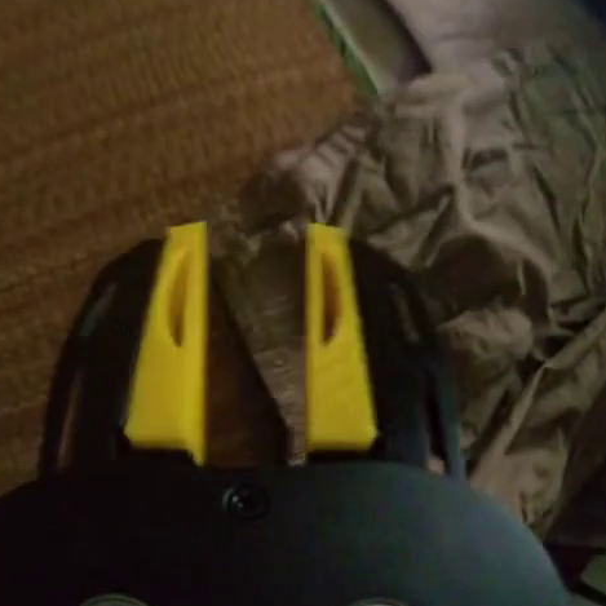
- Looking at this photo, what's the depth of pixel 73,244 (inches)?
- Close to 9.8 inches.
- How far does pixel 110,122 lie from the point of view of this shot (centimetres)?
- Pixel 110,122 sits about 25.7 centimetres away.
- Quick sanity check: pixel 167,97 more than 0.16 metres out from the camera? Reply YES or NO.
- YES
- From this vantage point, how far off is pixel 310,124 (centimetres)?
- Approximately 29.3 centimetres.
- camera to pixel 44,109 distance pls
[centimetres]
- Approximately 24.1 centimetres.
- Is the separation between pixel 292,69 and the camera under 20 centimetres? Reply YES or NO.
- NO
